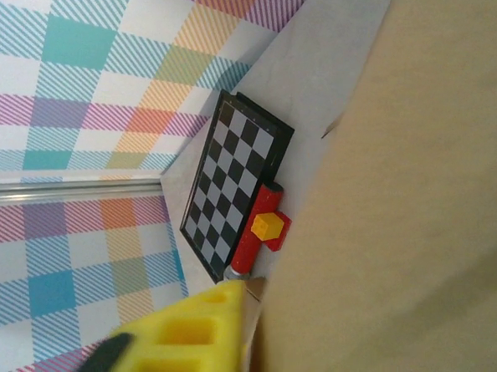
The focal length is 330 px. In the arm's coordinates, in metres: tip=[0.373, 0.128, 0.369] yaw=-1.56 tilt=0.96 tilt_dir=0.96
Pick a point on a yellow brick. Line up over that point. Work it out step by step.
Yellow brick: at (268, 225)
Spot straight below the gripper: right of the image
Gap right in the image ≈ -0.323 m
Gap up in the image ≈ -0.035 m
Image right, in the arm's axes = (cos(yaw), sin(yaw)) = (cos(-1.56), sin(-1.56)) = (0.011, -1.000)
Image up, in the arm's axes = (-sin(yaw), cos(yaw)) = (1.000, 0.011)
Move = gap right · image right + gap up · image up = -0.323 · (0.011, -1.000) + (-0.035) · (1.000, 0.011) = (-0.039, 0.323) m
New position = tip + move = (0.373, 0.128) + (-0.039, 0.323) = (0.334, 0.451) m
Length of the move = √((-0.039)² + 0.323²) = 0.325 m
Lined up before the move (within 0.02 m)? 0.325 ≥ 0.02, so no
